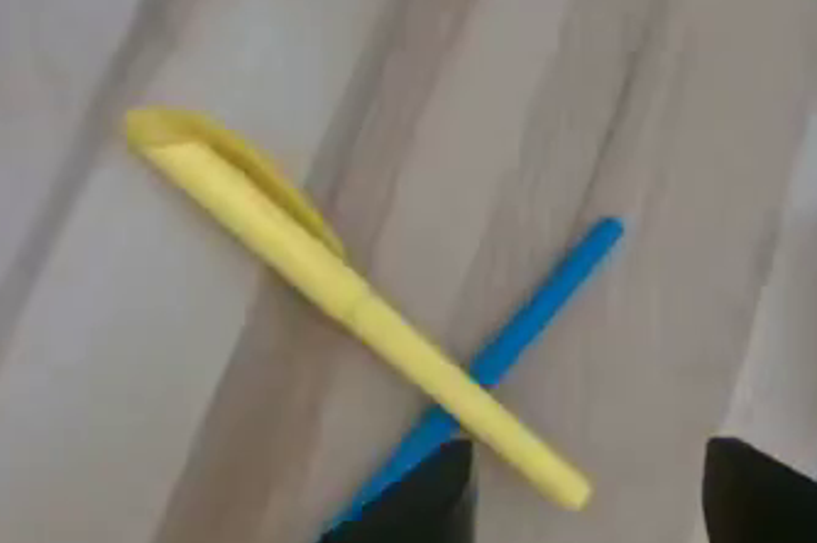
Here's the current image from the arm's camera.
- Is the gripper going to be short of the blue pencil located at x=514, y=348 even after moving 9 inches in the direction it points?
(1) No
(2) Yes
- 1
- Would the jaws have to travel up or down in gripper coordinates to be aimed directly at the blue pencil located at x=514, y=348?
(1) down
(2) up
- 1
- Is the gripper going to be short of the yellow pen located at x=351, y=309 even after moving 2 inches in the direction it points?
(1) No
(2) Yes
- 2
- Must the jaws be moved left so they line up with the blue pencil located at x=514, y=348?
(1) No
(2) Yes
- 2
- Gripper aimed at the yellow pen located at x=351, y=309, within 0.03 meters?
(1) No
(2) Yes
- 1
